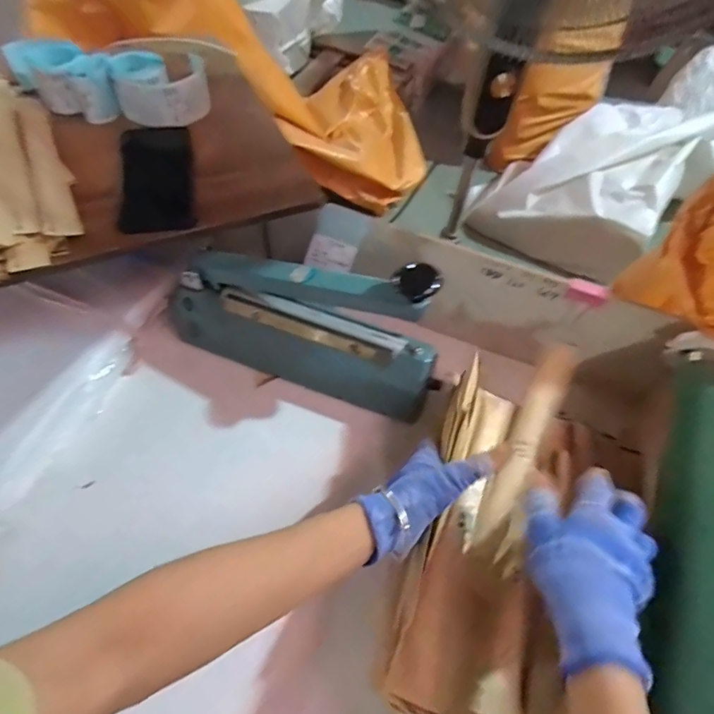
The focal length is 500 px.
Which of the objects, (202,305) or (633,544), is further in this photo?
(202,305)

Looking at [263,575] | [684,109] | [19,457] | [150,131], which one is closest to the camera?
[263,575]

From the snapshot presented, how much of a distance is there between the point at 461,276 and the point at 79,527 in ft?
1.60

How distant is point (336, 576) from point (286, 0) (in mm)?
1751

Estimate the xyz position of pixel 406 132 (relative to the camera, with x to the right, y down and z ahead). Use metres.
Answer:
(0.145, -0.664, 1.471)

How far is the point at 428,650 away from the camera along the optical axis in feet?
1.21

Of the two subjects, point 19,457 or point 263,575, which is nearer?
point 263,575

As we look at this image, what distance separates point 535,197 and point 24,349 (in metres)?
1.30

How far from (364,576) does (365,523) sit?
115 mm

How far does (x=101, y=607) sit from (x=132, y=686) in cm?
4.9

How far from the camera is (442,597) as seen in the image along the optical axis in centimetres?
38.2

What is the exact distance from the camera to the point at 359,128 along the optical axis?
4.821 feet

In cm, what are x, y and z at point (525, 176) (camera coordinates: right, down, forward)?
(47.1, -50.4, 139.3)

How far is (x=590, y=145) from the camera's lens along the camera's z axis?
1.39m

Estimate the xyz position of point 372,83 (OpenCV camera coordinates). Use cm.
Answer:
(4.9, -89.1, 162.4)

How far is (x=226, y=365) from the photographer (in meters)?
0.60

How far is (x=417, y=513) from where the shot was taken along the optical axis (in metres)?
0.39

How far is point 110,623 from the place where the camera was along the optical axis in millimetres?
294

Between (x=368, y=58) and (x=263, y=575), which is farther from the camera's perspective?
(x=368, y=58)

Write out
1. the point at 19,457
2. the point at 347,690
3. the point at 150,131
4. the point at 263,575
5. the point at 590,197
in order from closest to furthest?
the point at 263,575
the point at 347,690
the point at 19,457
the point at 150,131
the point at 590,197

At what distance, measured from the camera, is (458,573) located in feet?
1.28

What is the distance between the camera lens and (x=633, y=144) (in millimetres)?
1384

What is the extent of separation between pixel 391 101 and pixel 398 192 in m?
0.42
